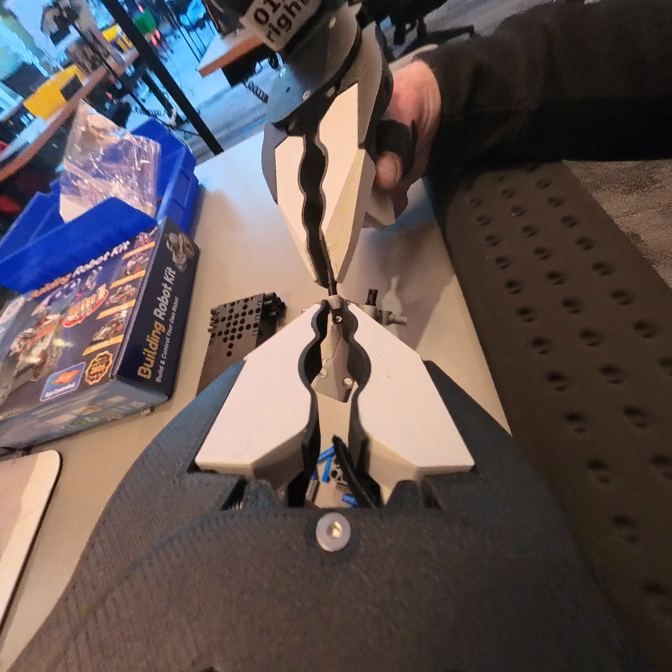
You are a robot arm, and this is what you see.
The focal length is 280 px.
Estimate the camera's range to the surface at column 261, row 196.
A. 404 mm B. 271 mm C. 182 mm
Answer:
A.
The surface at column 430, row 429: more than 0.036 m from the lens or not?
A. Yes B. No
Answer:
A.
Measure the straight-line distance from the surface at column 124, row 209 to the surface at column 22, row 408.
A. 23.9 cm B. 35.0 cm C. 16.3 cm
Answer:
A.
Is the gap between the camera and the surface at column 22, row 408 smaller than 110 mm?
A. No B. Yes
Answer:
A.
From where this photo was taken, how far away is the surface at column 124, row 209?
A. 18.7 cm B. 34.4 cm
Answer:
B.
